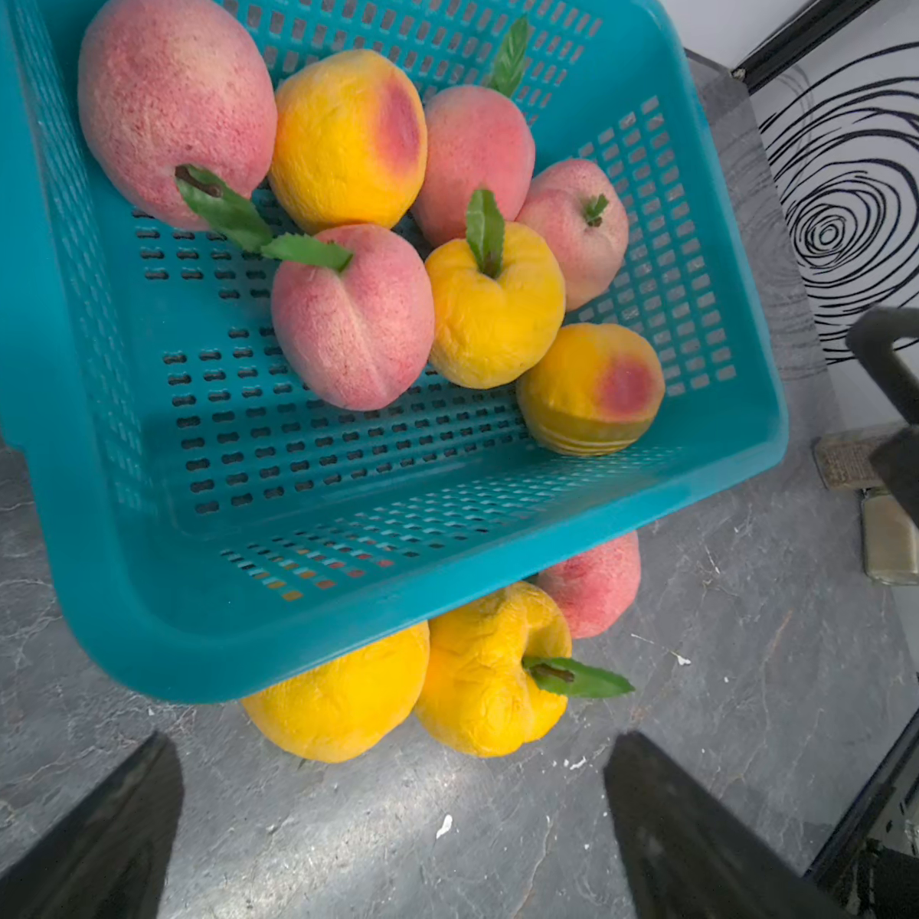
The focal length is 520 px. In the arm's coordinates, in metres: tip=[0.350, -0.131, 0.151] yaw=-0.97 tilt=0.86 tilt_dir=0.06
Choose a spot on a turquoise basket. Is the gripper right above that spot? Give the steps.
Turquoise basket: at (262, 528)
Spot straight below the gripper: (216, 670)
Gap right in the picture ≈ 0.014 m
Gap up in the picture ≈ 0.056 m
Picture right, in the arm's axes = (cos(yaw), sin(yaw)) = (cos(-0.97), sin(-0.97)) = (0.565, -0.825)
Picture up, in the arm's axes = (-sin(yaw), cos(yaw)) = (0.825, 0.565)
Move = gap right × picture right + gap up × picture up = 0.014 × (0.565, -0.825) + 0.056 × (0.825, 0.565) = (0.054, 0.020) m
Goal = tip + move = (0.350, -0.131) + (0.054, 0.020) = (0.404, -0.111) m
Length of the move = √(0.054² + 0.020²) = 0.058 m
Lined up (within 0.02 m)? 0.058 ≥ 0.02, so no
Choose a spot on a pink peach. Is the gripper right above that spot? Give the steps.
Pink peach: at (175, 93)
Spot straight below the gripper: (216, 670)
Gap right in the picture ≈ -0.043 m
Gap up in the picture ≈ 0.183 m
Picture right, in the arm's axes = (cos(yaw), sin(yaw)) = (cos(-0.97), sin(-0.97)) = (0.565, -0.825)
Picture up, in the arm's axes = (-sin(yaw), cos(yaw)) = (0.825, 0.565)
Move = gap right × picture right + gap up × picture up = -0.043 × (0.565, -0.825) + 0.183 × (0.825, 0.565) = (0.127, 0.139) m
Goal = tip + move = (0.350, -0.131) + (0.127, 0.139) = (0.477, 0.008) m
Length of the move = √(0.127² + 0.139²) = 0.188 m
Lined up (within 0.02 m)? 0.188 ≥ 0.02, so no
